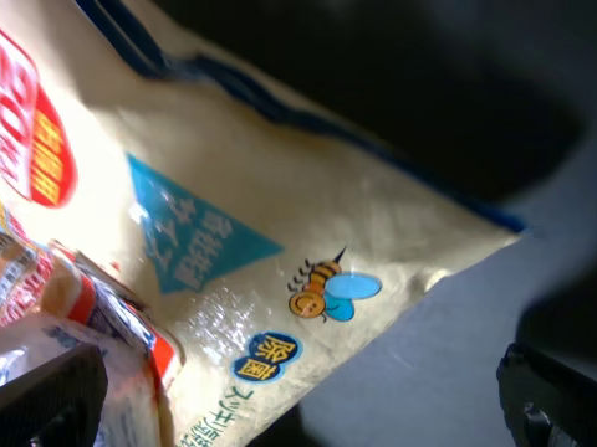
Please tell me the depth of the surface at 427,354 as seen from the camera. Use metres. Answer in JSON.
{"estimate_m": 0.110}
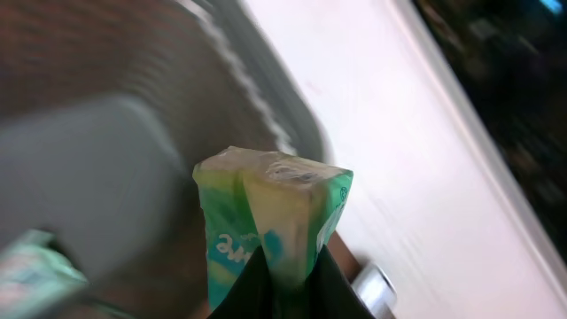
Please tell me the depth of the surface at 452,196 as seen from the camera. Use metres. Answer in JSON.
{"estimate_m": 0.520}
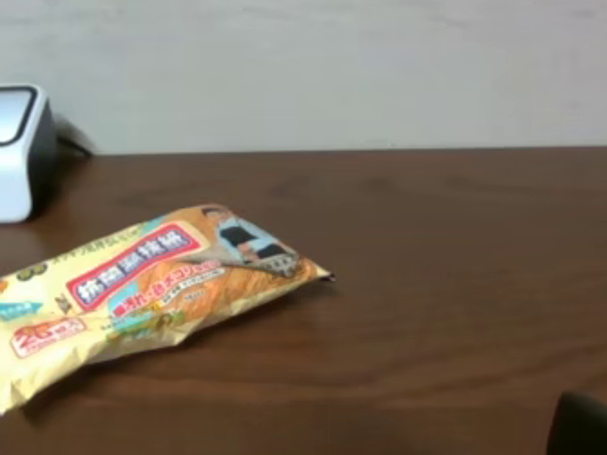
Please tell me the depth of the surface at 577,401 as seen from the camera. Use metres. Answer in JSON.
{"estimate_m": 0.094}
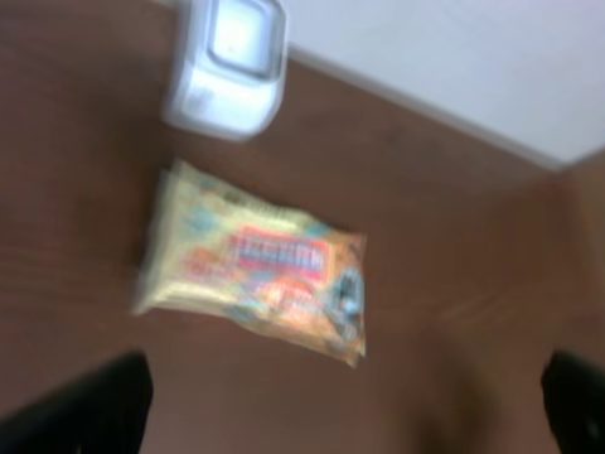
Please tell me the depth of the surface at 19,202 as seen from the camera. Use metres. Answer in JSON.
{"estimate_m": 0.322}
